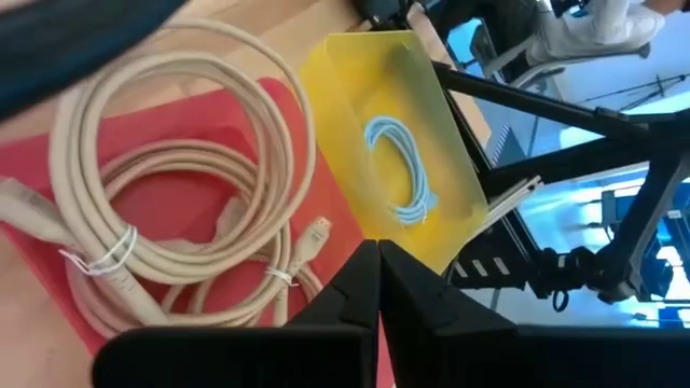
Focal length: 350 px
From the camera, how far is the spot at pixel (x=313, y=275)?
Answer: about 0.292 m
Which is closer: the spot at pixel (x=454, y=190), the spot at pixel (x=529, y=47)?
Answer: the spot at pixel (x=454, y=190)
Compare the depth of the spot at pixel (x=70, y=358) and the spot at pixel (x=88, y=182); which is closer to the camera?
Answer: the spot at pixel (x=88, y=182)
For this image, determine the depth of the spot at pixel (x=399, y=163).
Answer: about 0.461 m
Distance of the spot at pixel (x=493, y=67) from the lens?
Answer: about 2.119 m
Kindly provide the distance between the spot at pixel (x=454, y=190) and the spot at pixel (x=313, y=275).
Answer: about 0.271 m
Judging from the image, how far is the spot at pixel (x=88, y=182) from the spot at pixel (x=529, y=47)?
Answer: about 2.305 m
